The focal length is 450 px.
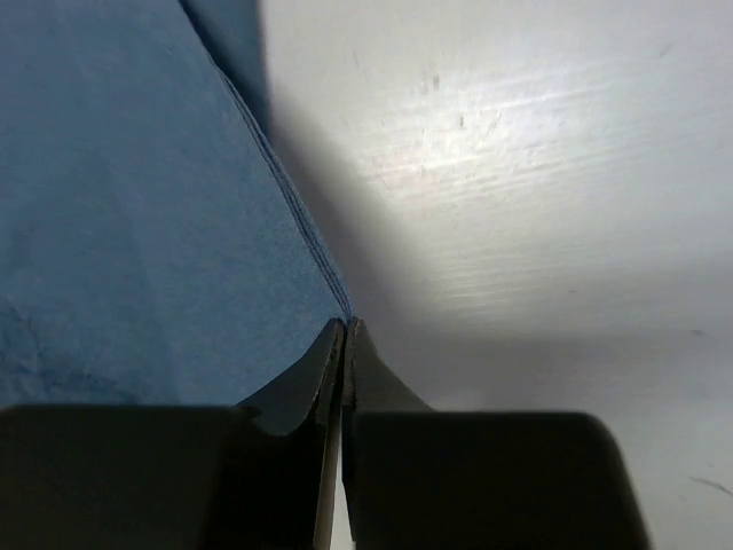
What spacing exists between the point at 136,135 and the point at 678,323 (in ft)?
0.915

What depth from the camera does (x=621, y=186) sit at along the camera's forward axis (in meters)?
0.193

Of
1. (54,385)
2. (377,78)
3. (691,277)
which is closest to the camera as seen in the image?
(691,277)

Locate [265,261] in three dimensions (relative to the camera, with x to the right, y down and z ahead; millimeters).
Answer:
(-53, -10, 232)

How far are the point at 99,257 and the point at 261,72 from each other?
0.479 ft

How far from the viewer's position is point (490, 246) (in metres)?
0.214

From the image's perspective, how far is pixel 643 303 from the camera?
7.70 inches

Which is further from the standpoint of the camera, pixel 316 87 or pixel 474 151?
pixel 316 87

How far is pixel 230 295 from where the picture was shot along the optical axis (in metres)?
0.246

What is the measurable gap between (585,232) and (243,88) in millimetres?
189

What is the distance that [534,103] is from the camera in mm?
200

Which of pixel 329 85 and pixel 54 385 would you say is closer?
pixel 329 85

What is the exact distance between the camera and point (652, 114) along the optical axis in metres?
0.186

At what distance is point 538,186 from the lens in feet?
0.668

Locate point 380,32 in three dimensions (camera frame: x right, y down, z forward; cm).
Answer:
(0.7, -12.2, 21.8)

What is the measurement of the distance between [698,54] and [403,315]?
0.167m

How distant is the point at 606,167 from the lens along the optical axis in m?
0.194
